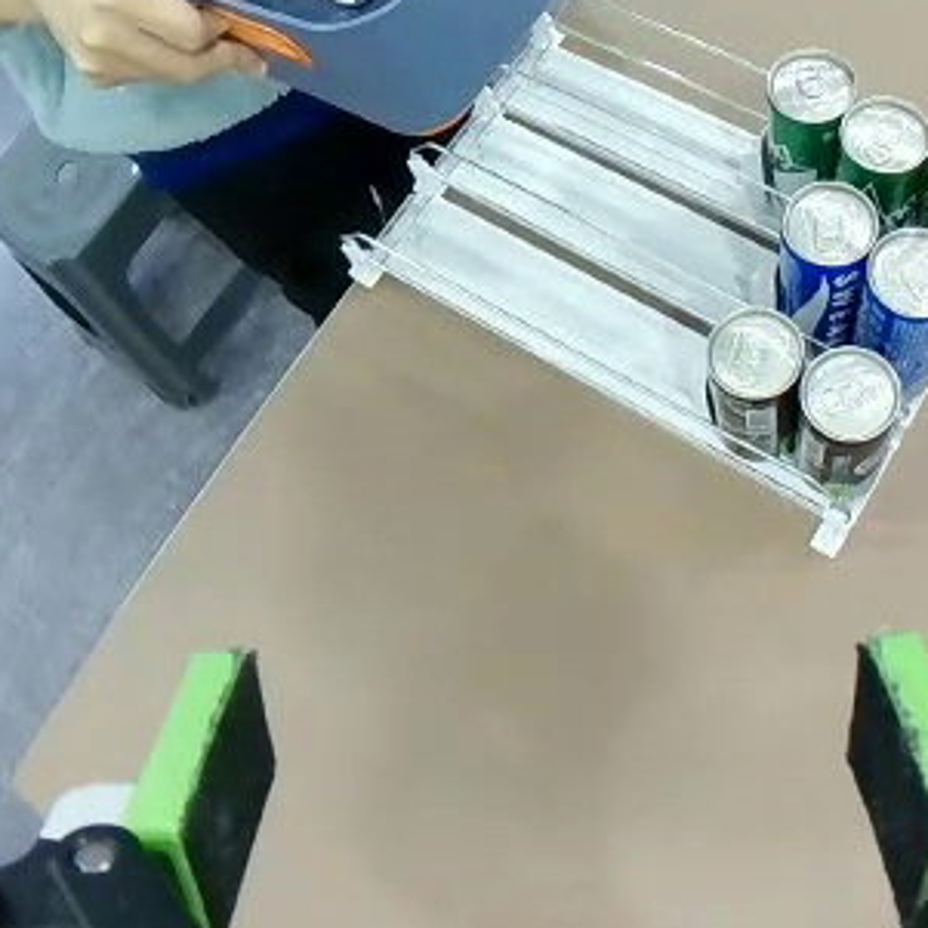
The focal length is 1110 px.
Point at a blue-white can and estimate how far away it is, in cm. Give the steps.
Location: (827, 217)
Opposite edges: (782, 254), (866, 273)
Span in the image = √((866 - 782)² + (273 - 254)²) = 86 px
Actual span ≈ 4.6 cm
Depth = focal length × actual span / span in the image = 1110 × 4.6 / 86 = 59.4 cm
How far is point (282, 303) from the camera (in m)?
1.82
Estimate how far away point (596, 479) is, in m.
0.69
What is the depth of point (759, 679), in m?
0.62
